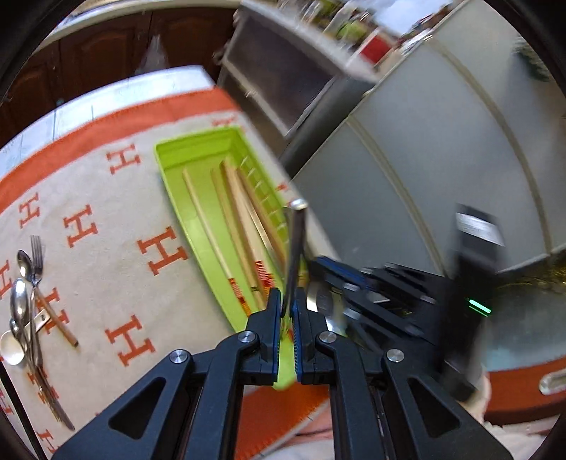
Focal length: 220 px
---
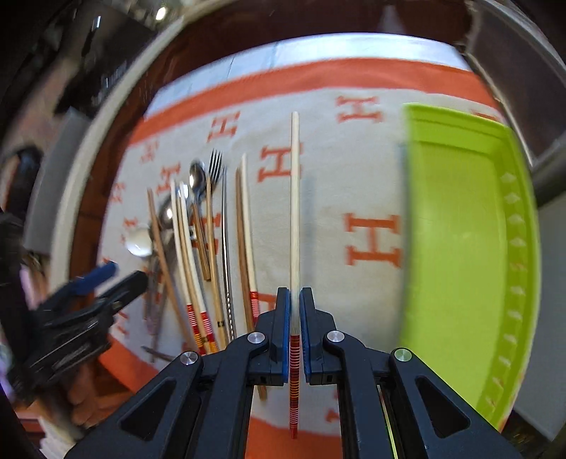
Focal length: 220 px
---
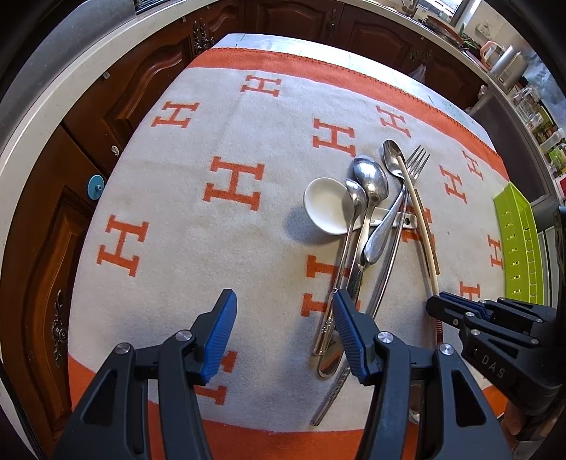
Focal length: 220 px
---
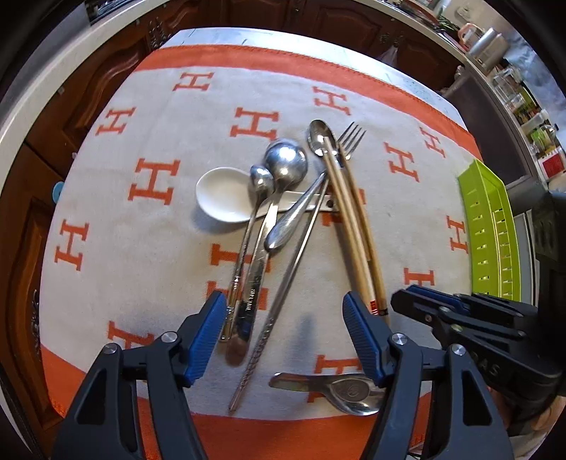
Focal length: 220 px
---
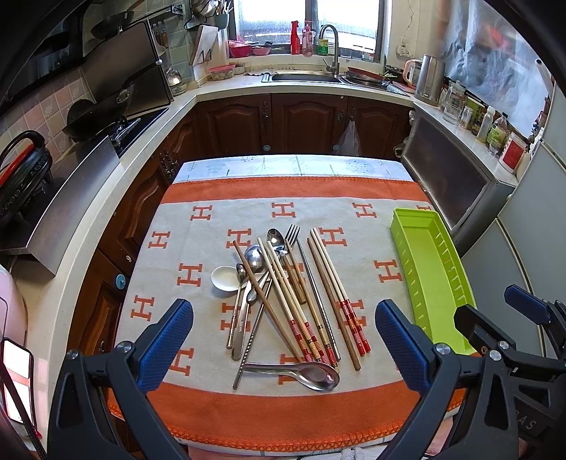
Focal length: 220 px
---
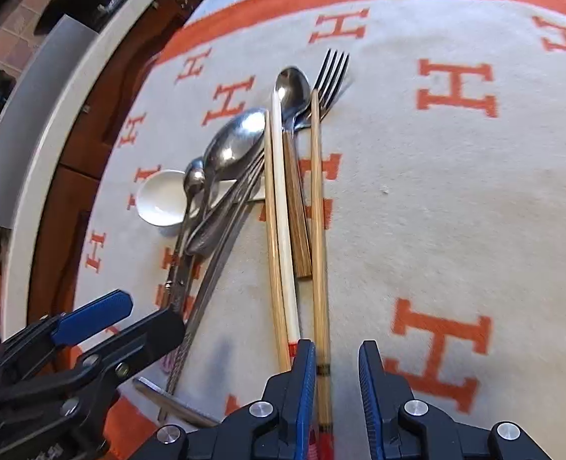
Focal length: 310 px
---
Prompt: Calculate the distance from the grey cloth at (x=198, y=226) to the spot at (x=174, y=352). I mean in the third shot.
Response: Roughly 107 millimetres

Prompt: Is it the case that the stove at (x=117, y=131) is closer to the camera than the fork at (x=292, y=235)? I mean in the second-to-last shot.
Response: No

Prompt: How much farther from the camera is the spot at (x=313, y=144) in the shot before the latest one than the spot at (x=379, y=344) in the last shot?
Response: 922 millimetres

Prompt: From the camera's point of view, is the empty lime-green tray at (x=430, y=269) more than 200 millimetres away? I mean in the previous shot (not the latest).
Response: Yes

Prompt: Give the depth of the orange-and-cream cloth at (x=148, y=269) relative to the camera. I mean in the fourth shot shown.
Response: Roughly 147 millimetres

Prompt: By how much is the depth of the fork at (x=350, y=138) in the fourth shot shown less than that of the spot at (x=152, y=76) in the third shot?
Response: 46 millimetres

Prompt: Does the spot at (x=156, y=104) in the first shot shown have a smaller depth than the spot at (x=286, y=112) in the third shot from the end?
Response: No

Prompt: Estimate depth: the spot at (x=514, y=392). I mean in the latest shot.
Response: Roughly 88 millimetres

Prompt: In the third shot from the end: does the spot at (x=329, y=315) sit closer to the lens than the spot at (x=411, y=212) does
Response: Yes

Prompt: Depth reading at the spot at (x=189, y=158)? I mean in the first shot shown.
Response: Roughly 258 millimetres

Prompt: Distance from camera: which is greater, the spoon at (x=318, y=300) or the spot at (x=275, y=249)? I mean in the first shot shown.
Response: The spot at (x=275, y=249)

